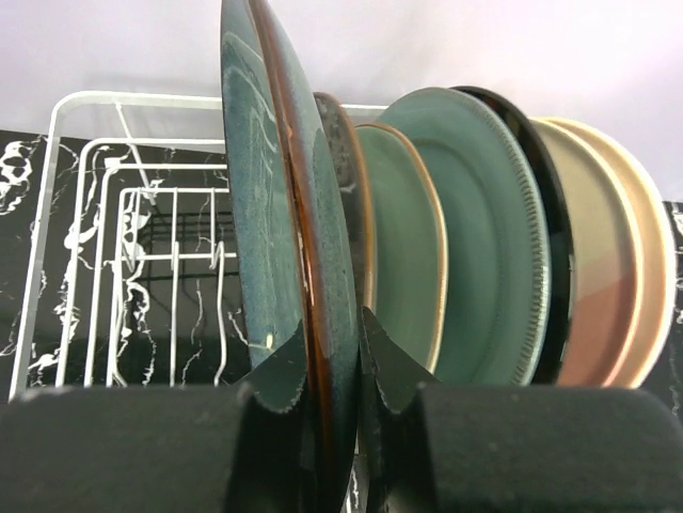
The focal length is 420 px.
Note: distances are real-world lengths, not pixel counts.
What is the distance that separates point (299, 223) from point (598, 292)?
186 mm

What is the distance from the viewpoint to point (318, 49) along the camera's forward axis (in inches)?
11.60

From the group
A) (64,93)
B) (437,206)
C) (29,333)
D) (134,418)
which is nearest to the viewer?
(134,418)

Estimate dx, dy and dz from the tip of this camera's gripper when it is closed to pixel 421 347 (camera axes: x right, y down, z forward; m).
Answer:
(0.036, 0.020, 0.038)

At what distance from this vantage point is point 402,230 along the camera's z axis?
0.680 ft

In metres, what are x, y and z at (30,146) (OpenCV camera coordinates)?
(-0.279, -0.101, 0.365)

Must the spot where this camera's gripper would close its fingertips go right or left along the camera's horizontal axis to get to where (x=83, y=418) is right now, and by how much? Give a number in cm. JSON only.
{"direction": "left", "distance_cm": 1.9}

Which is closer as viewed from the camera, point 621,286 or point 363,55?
point 621,286

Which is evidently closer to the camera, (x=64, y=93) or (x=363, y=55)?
(x=363, y=55)

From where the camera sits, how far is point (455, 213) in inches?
8.54

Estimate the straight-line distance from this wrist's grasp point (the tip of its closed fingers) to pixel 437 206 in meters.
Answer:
0.073

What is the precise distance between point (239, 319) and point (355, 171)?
21.4cm

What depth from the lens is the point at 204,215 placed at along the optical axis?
37.4 centimetres

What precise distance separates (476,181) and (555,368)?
3.65 inches

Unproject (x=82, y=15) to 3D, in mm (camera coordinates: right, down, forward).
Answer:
(-170, -159, 267)

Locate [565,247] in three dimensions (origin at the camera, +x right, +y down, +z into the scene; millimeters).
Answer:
(87, -5, 165)

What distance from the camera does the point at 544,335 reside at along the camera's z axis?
0.548 feet

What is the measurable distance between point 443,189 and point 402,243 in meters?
0.043

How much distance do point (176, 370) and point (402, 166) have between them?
23.6 cm

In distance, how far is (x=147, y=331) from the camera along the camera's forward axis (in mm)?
330

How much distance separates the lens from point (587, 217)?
8.55 inches

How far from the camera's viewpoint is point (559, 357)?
0.546ft

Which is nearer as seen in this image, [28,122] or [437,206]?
[437,206]

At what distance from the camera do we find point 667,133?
38.7cm

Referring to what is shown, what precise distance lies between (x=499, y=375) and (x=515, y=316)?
2.7 centimetres

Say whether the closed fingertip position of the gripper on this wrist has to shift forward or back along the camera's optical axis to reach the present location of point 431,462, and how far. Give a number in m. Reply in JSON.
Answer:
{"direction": "back", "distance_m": 0.116}

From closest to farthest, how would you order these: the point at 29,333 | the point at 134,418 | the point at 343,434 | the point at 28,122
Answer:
the point at 134,418 < the point at 343,434 < the point at 29,333 < the point at 28,122
